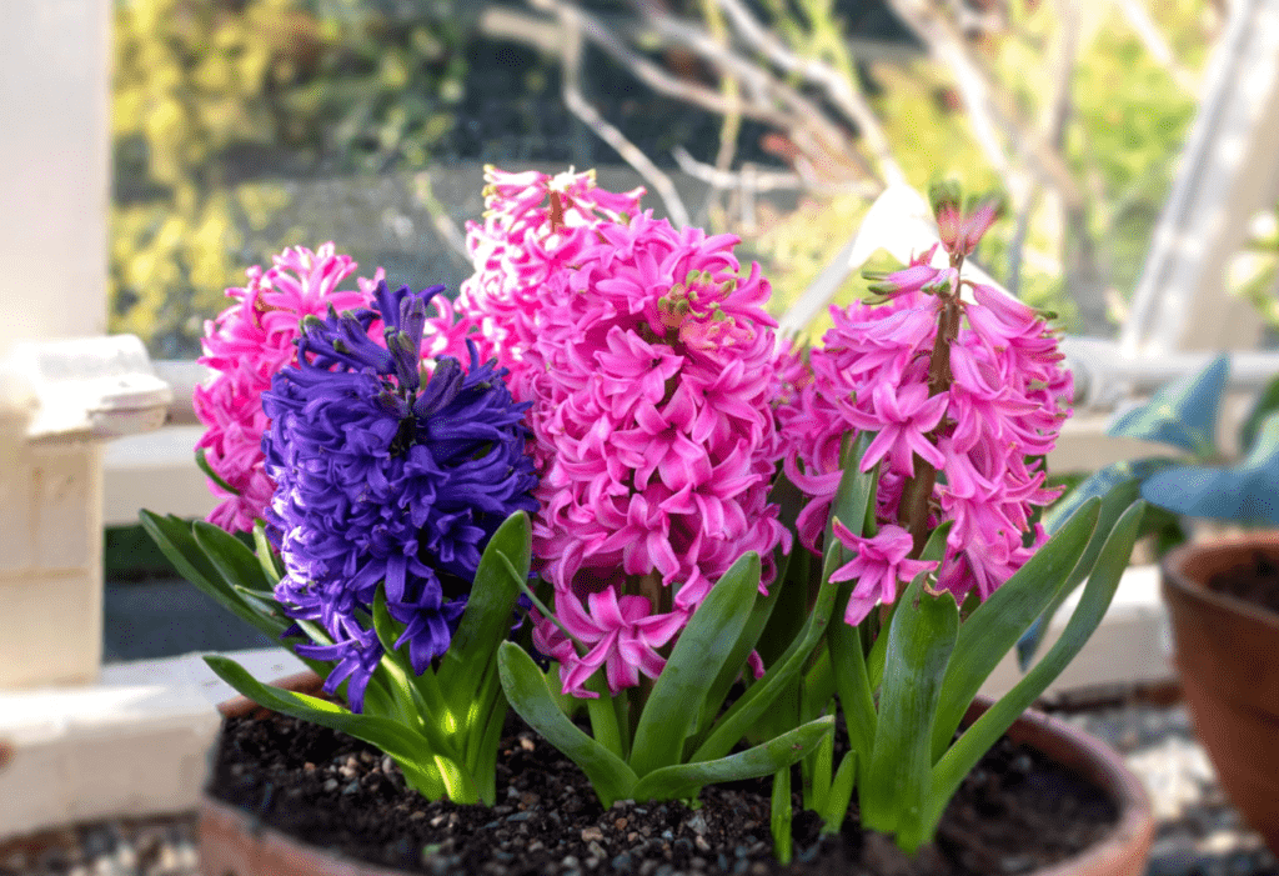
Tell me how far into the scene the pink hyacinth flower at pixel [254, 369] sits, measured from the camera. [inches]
approx. 23.9 in
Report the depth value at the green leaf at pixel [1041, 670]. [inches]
approx. 22.5 in
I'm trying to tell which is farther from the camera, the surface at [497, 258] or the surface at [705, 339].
the surface at [497, 258]
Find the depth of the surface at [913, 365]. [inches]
approx. 22.1 in
